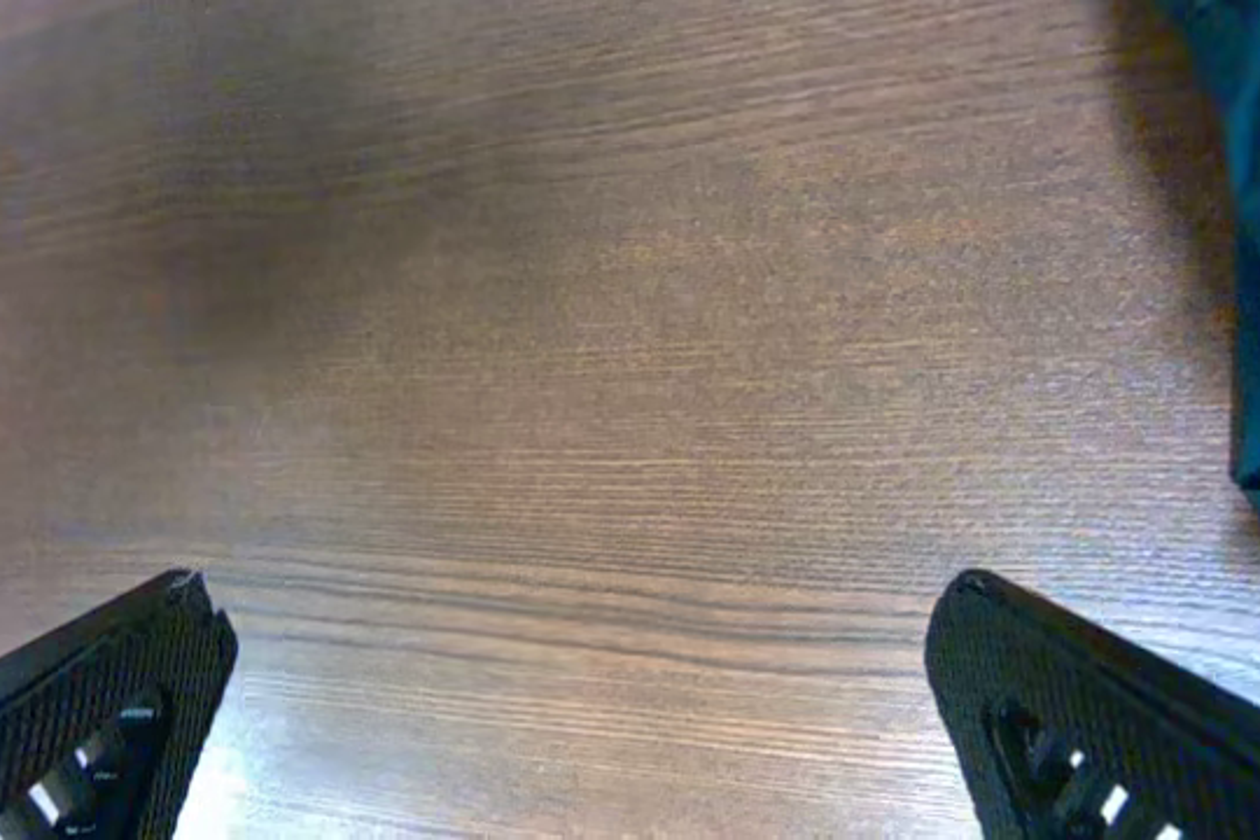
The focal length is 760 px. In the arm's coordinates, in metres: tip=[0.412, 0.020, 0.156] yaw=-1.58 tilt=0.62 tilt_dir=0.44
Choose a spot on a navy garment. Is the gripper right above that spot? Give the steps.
Navy garment: pixel (1258, 38)
Where the gripper would land: (721, 581)
Error right in the image ≈ 0.133 m
Error up in the image ≈ 0.135 m
Image right, in the arm's axes = (cos(yaw), sin(yaw)) = (cos(-1.58), sin(-1.58)) = (-0.009, -1.000)
Image up, in the arm's axes = (-sin(yaw), cos(yaw)) = (1.000, -0.009)
Move = error right × image right + error up × image up = 0.133 × (-0.009, -1.000) + 0.135 × (1.000, -0.009) = (0.134, -0.134) m
Goal = tip + move = (0.412, 0.020) + (0.134, -0.134) = (0.546, -0.114) m
Length of the move = √(0.134² + (-0.134)²) = 0.190 m
Lined up (within 0.02 m)? 0.190 ≥ 0.02, so no
